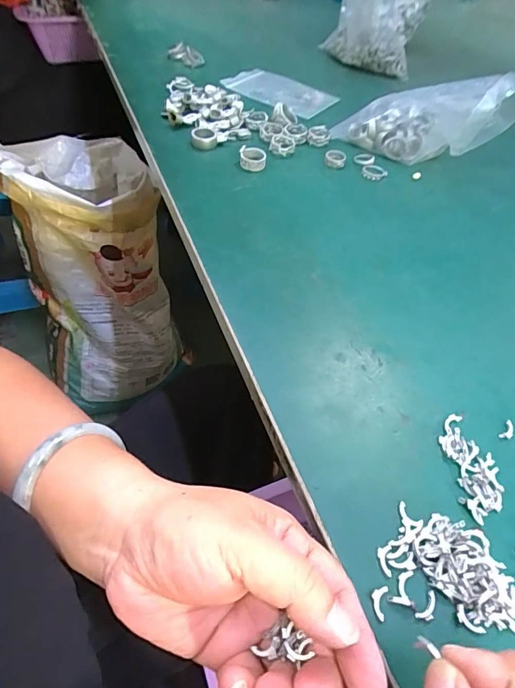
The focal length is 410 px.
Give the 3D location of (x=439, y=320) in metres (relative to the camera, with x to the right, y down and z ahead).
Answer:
(0.131, -0.017, 0.296)

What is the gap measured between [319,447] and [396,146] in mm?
342

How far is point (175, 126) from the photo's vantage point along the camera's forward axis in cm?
42.4

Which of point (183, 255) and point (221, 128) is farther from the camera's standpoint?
point (183, 255)

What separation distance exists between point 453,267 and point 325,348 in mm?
146

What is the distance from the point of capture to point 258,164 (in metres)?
0.390

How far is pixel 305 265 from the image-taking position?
31.4 cm

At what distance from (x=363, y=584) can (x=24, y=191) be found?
0.676m

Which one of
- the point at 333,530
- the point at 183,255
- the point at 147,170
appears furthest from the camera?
the point at 183,255

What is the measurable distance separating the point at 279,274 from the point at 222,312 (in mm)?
55

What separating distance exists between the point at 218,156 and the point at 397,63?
0.337m

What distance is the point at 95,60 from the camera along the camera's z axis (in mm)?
681

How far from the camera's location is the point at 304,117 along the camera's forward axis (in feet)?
1.531

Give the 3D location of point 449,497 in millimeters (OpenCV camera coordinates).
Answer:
(101, 81, 217)

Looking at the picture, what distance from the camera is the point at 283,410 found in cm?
24.1

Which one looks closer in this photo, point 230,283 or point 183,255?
point 230,283

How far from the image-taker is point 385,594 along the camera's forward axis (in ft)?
0.612

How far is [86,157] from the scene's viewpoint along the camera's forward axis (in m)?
0.761

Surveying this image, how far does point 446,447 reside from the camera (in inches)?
9.18

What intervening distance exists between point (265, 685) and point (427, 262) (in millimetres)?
298

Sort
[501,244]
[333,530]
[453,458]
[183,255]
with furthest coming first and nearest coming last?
1. [183,255]
2. [501,244]
3. [453,458]
4. [333,530]

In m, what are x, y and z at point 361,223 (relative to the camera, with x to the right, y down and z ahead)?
(0.091, -0.105, 0.359)

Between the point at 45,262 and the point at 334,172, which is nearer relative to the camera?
the point at 334,172
